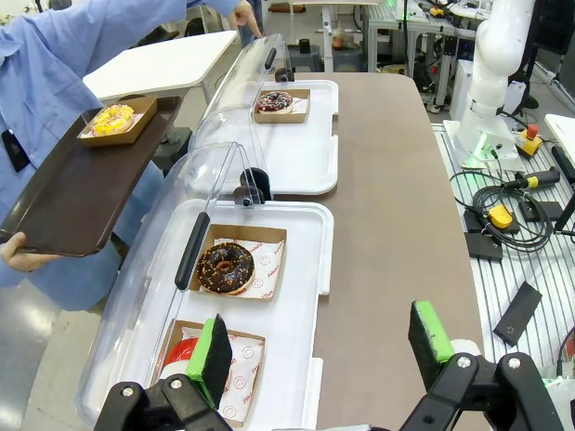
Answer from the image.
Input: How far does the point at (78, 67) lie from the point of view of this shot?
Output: Estimated at 19.8 in.
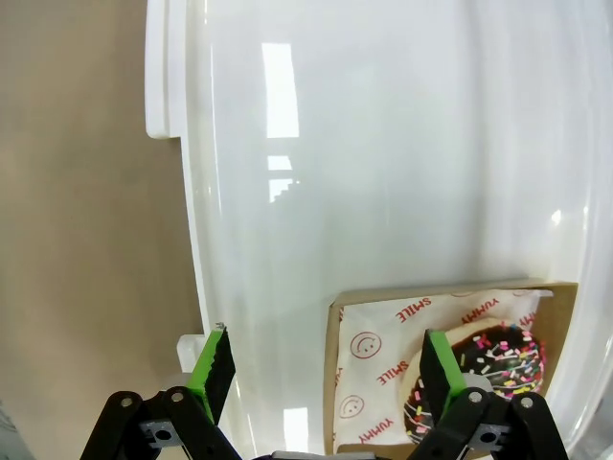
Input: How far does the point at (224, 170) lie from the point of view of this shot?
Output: Estimated at 6.5 in.
